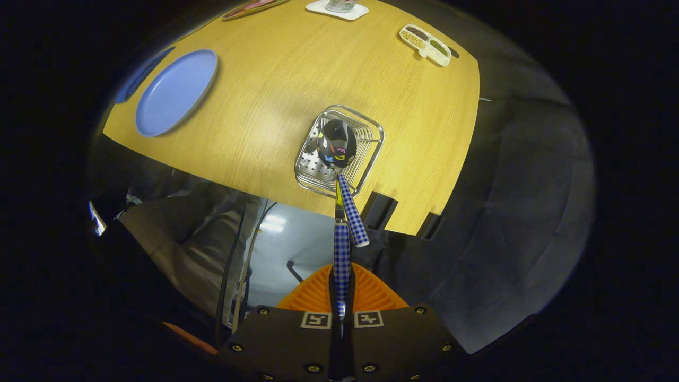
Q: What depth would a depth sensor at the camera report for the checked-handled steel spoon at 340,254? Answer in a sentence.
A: The z-distance from the camera to the checked-handled steel spoon at 340,254 is 0.127m.
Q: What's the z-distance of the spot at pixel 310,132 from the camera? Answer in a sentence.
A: The camera sees the spot at pixel 310,132 at a depth of 0.246m.
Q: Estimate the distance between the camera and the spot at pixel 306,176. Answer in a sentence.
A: The camera sees the spot at pixel 306,176 at a depth of 0.276m.
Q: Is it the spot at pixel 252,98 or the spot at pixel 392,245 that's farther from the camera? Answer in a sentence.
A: Of the spot at pixel 252,98 and the spot at pixel 392,245, the more distant from the viewpoint is the spot at pixel 392,245.
